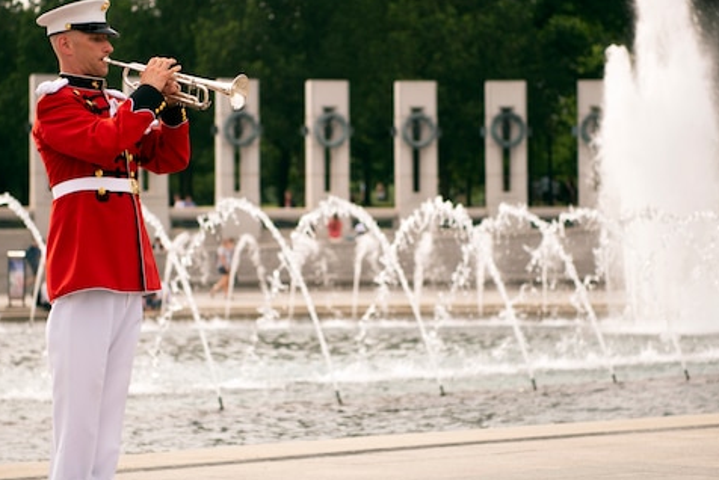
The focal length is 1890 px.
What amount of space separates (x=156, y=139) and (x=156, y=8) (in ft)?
169

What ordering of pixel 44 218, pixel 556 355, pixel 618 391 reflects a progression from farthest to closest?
pixel 44 218 → pixel 556 355 → pixel 618 391

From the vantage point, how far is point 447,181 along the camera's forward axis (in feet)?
184

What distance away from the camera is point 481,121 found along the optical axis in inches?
2041

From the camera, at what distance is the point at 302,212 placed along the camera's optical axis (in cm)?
4090

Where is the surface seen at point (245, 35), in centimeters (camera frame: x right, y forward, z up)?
(-310, 5125, 557)

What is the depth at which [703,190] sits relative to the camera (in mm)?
37699

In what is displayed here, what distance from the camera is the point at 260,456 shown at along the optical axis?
384 inches

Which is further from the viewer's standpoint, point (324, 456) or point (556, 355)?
point (556, 355)

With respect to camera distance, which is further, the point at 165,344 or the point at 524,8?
the point at 524,8

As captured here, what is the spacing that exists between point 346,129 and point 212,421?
27.5m

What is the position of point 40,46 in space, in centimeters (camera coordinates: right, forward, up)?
(-1020, 6016, 620)

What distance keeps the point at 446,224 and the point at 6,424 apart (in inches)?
1170

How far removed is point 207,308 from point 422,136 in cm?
1242

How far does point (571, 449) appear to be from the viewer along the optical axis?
10.1 metres

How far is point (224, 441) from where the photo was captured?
1222 cm

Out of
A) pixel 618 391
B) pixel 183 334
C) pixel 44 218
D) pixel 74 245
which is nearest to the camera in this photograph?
pixel 74 245

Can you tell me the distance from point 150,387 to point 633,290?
1320cm

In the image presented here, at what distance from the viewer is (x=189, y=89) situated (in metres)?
7.66

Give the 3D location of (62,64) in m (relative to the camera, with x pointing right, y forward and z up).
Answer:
(-1.15, 7.33, 0.68)

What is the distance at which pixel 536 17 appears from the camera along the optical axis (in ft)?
185

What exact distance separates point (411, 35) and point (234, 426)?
39.3m
